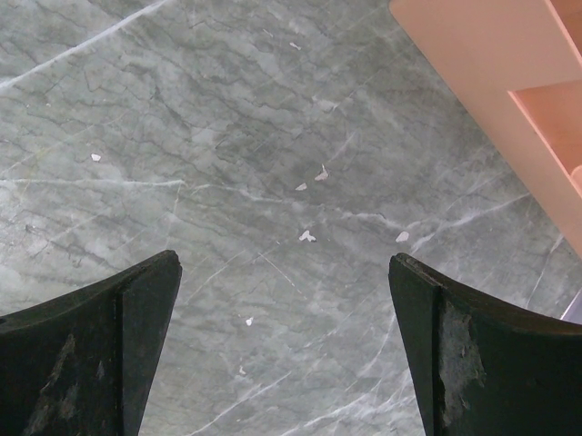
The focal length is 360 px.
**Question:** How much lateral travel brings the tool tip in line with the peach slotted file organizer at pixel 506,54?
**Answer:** 11.4 centimeters right

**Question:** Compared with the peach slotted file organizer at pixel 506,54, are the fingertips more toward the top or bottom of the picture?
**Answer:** Bottom

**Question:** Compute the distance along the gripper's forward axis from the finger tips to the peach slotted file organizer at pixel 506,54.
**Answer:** About 10.5 centimeters

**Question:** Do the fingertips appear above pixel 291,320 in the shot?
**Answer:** Yes

